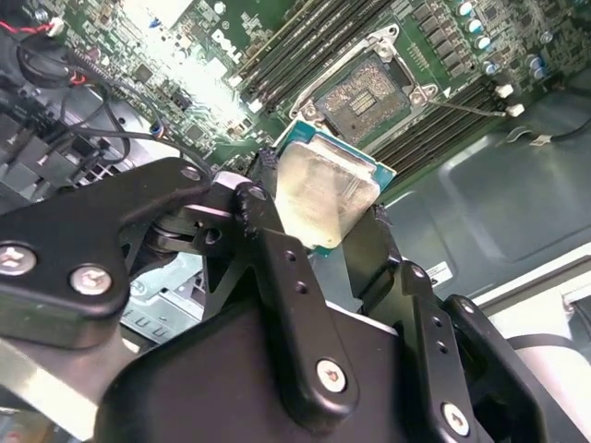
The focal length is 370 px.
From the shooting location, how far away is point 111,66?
28.0 cm

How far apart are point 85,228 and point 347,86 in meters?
0.252

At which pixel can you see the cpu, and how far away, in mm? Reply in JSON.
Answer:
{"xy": [325, 196], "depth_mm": 146}

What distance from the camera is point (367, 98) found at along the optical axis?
0.288 m

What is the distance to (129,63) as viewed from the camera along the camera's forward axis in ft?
0.913

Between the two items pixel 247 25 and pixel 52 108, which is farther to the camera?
pixel 52 108

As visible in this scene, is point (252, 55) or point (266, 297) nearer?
point (266, 297)

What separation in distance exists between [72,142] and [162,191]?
0.692 feet

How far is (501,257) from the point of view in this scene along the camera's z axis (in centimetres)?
22.6

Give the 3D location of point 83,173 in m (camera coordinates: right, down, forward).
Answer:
(-0.144, -0.032, 0.250)

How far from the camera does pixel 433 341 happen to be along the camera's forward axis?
0.278ft

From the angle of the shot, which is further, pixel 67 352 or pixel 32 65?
pixel 32 65

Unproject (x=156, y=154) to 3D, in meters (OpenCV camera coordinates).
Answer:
(-0.126, -0.060, 0.337)

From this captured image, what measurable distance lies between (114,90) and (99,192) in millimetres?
253

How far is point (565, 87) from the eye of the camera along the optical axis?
27.6 centimetres

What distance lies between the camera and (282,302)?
2.84 inches

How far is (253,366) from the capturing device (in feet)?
0.212

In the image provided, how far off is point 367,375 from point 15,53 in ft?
1.067
